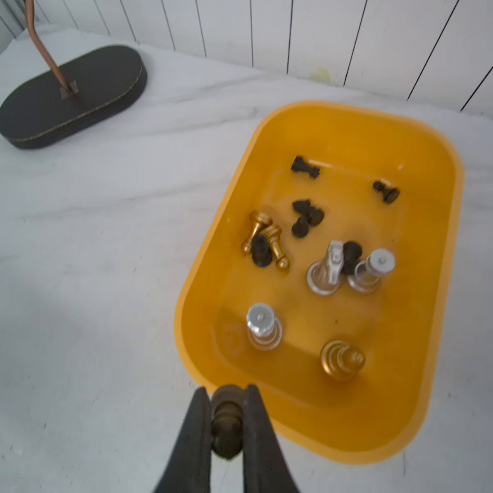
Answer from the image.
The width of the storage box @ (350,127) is 0.17 m.
